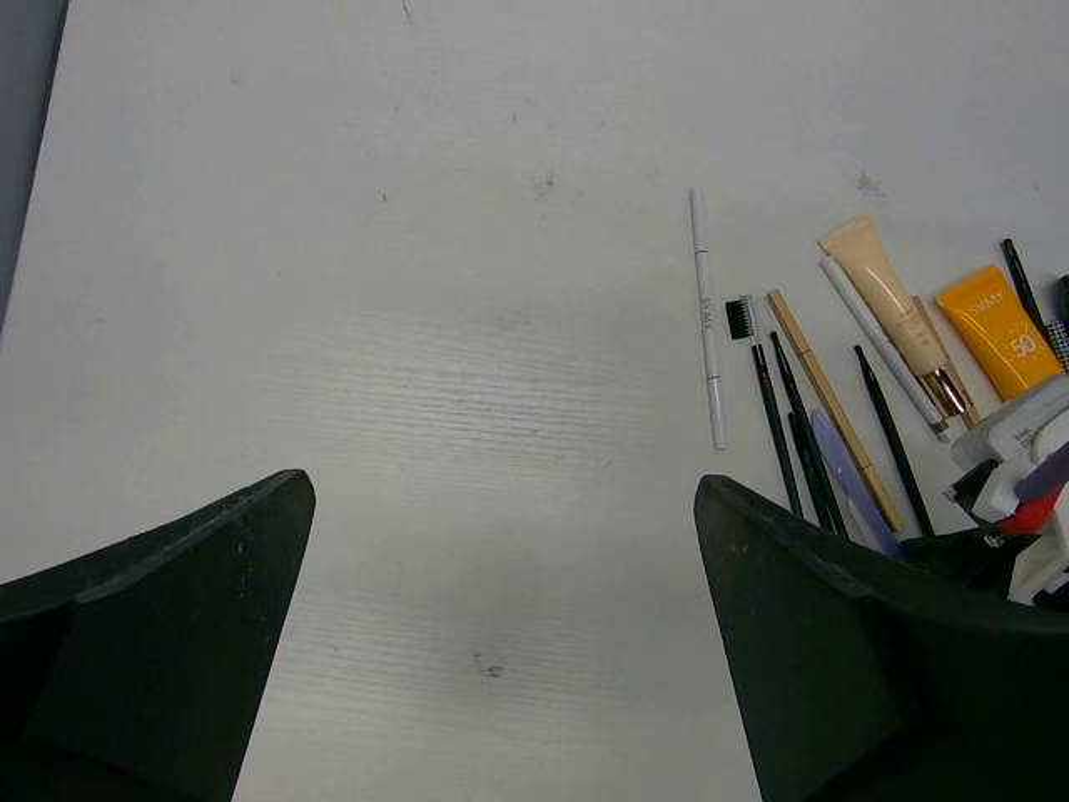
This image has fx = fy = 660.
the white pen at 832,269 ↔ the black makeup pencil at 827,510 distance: 13.9cm
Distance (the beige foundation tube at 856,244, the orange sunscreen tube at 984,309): 8.1cm
